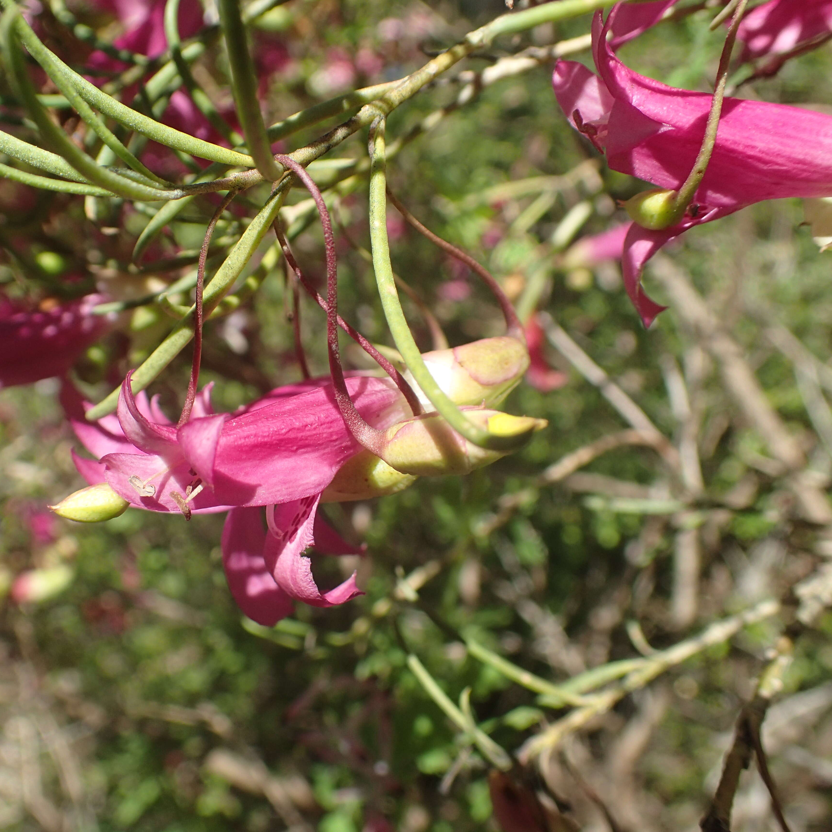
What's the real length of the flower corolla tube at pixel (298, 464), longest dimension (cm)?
3.5 cm

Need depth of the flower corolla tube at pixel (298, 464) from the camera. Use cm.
7.1 cm

